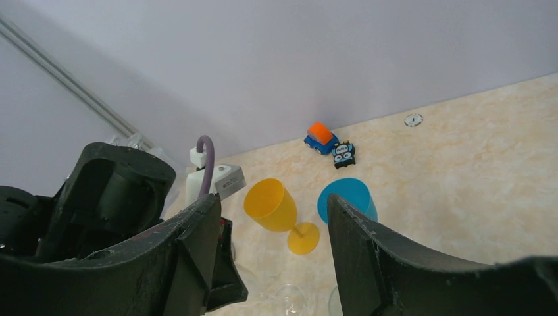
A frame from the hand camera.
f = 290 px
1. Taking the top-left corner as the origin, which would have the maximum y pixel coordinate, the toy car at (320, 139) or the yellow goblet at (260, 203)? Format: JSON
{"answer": "the yellow goblet"}
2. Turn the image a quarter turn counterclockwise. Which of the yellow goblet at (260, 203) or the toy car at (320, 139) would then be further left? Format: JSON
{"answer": "the toy car"}
